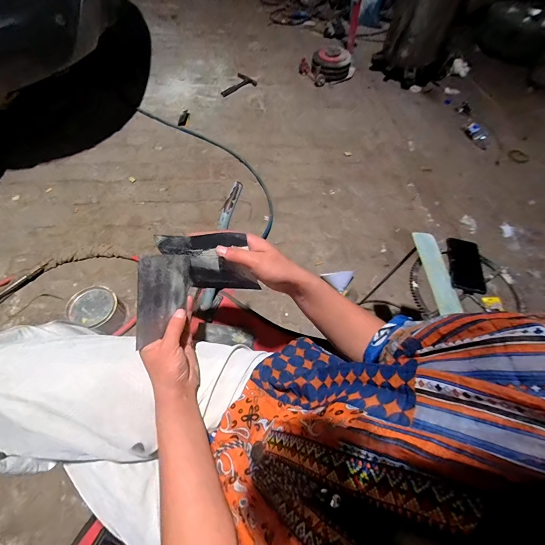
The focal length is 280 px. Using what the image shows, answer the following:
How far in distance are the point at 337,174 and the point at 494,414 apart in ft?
4.331

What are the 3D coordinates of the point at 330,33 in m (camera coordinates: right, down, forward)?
(0.431, -1.781, 2.104)

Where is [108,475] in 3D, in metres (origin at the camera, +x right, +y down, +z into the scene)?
(-0.220, 0.271, 0.378)

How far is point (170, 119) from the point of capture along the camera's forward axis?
4.956ft

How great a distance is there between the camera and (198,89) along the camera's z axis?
168.4 cm

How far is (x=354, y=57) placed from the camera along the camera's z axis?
71.18 inches

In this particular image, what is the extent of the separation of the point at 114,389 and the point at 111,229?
975mm

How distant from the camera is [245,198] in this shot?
1281 mm

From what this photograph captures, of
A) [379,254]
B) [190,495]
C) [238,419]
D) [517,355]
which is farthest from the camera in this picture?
[379,254]

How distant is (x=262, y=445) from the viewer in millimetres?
349

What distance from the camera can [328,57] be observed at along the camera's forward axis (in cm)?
176.7

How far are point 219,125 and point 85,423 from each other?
1.565 m

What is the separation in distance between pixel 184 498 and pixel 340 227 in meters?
1.076

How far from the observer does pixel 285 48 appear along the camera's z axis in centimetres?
174.3

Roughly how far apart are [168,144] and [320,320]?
135.7cm

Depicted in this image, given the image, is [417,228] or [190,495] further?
[417,228]

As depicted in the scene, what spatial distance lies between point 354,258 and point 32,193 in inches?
54.75

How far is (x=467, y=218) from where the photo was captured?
119.4 cm

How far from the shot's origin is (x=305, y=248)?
1.147 meters

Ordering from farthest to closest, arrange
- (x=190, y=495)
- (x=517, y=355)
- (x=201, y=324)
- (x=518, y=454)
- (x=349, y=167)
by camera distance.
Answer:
1. (x=349, y=167)
2. (x=201, y=324)
3. (x=190, y=495)
4. (x=517, y=355)
5. (x=518, y=454)

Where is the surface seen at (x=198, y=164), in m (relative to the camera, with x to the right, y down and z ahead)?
(-0.358, -0.526, 1.370)

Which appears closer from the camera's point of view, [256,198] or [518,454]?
[518,454]

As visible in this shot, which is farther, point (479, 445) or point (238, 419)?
point (238, 419)
